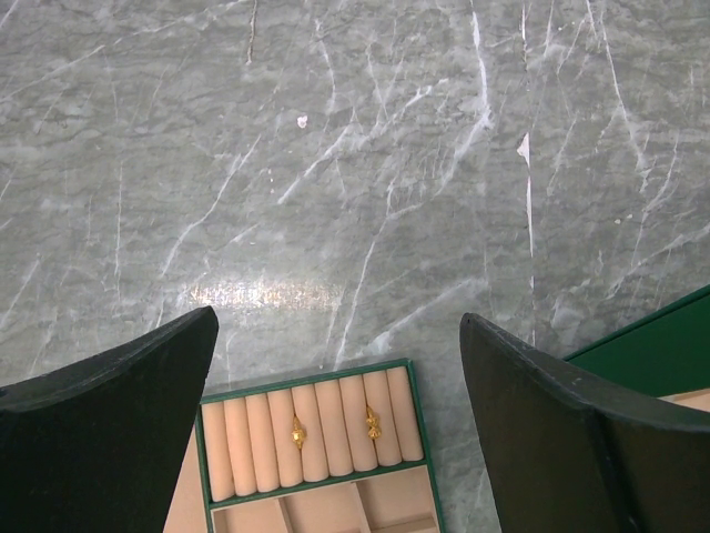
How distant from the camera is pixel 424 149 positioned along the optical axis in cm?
34.0

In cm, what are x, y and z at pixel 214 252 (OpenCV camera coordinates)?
(-10.4, -1.3, 32.6)

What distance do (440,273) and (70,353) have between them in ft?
0.91

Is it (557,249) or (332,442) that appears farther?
(557,249)

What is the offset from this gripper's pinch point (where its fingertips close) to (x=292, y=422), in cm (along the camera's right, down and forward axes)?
(-3.5, 8.4, 13.9)

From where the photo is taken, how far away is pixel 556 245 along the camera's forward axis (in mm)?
330

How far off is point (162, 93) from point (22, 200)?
0.14 metres

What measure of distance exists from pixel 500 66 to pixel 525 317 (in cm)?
20.4

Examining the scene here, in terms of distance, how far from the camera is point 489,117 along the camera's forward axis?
345 mm

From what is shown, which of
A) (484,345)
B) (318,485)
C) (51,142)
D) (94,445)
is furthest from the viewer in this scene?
(51,142)

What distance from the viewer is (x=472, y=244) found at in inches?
12.97

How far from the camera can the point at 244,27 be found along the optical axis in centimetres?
35.4

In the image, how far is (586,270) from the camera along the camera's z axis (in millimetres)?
328

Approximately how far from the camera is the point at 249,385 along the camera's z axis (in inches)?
12.27

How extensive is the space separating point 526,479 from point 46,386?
9.8 cm

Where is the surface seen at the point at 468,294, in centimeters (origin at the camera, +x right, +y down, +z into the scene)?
(8.6, 1.9, 32.4)

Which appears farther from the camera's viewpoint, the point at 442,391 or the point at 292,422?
the point at 442,391

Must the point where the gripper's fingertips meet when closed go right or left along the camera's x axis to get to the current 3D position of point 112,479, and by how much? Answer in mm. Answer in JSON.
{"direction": "left", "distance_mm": 43}

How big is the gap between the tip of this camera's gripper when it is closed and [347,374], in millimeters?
152

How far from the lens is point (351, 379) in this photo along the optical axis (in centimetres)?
29.4

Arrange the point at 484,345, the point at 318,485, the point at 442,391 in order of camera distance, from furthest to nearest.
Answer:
the point at 442,391 → the point at 318,485 → the point at 484,345

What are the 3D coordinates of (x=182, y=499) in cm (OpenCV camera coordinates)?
(-11.7, 15.6, 29.3)

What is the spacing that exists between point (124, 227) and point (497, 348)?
0.31 m

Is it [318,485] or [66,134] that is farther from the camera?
[66,134]

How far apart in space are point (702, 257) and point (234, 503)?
385mm

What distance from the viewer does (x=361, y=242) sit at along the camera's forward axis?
328 mm

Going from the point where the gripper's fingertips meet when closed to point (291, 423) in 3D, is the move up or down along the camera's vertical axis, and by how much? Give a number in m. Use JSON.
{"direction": "down", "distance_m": 0.085}
